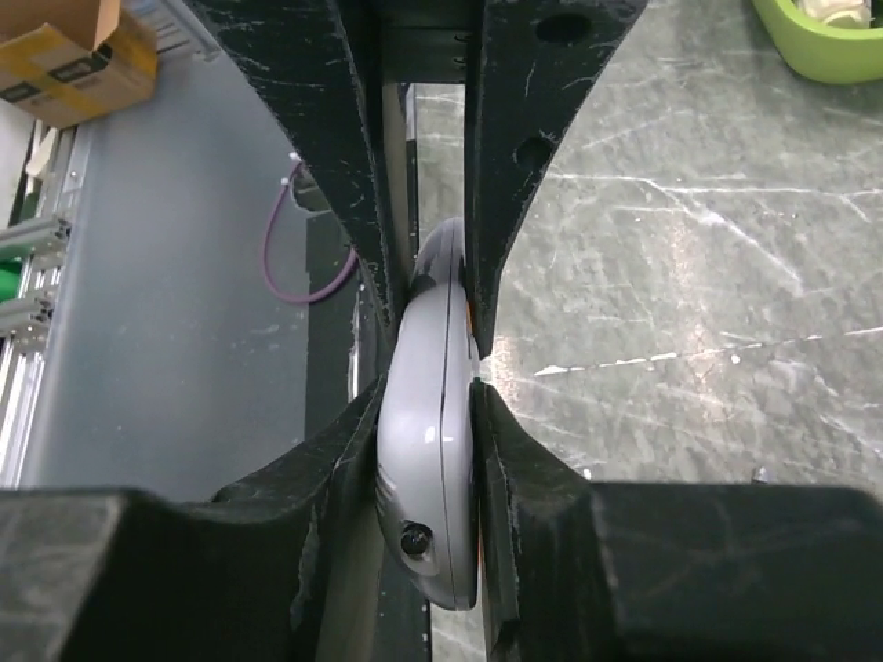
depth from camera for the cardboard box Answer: Roughly 66.9 cm
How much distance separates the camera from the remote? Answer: Roughly 9.5 cm
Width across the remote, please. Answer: Roughly 1.6 cm
